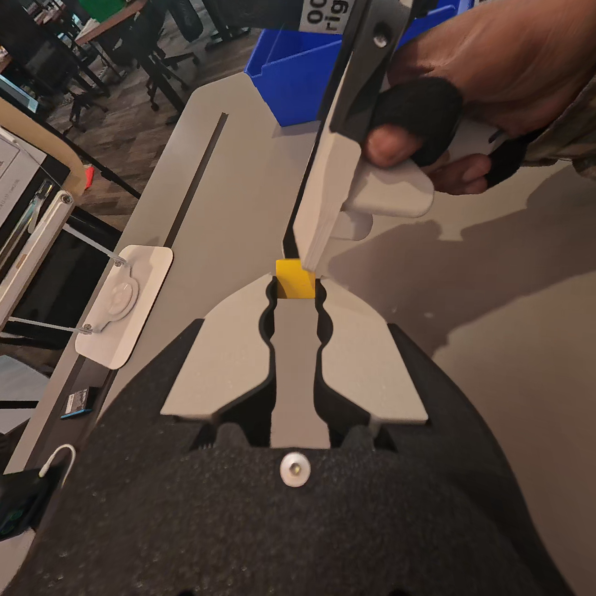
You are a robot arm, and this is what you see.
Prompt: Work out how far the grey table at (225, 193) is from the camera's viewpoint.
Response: 46.2 cm.

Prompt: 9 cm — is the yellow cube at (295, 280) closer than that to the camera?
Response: Nope.

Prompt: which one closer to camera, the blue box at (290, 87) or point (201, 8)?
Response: The blue box at (290, 87).

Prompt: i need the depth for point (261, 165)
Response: 45.1 cm.

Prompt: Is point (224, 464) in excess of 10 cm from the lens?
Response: Nope.

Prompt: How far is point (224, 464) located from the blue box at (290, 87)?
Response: 49.2 cm.

